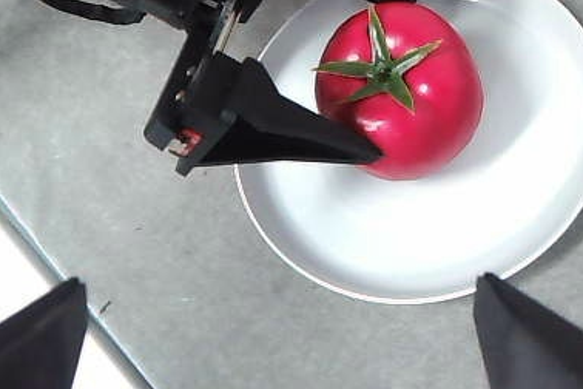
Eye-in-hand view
From the hand's current position, the tomato @ (397,74) is to the right.
The side of the gripper that the plate @ (377,240) is on is the right.
